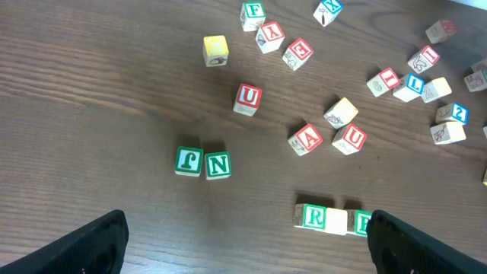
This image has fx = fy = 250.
If the picture were mirrored top-to-bottom, would the red-lettered cube at pixel (x=307, y=139) then sit nearer the bottom edge than the skewed yellow cube at pixel (x=215, y=48)?
No.

To drag a cursor across this photo from the skewed yellow cube at pixel (x=215, y=48) to the red-lettered cube at pixel (x=307, y=139), which way would you move the mouse, left or right?
Right.

Knock the red-lettered cube at pixel (x=307, y=139) into the skewed yellow cube at pixel (x=215, y=48): which way does the skewed yellow cube at pixel (x=215, y=48) go on camera, right or left?
Left.

